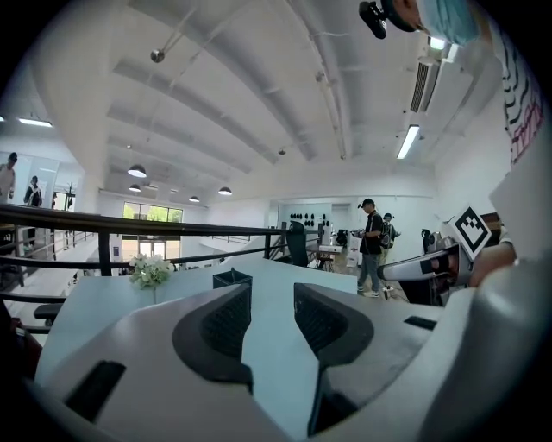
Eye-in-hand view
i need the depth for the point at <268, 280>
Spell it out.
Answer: sixty-nine centimetres
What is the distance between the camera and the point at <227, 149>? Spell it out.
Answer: four hundred forty-four centimetres
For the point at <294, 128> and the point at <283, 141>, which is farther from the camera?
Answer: the point at <283, 141>
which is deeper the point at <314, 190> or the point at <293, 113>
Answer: the point at <314, 190>
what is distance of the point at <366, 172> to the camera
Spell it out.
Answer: three hundred sixty-six centimetres
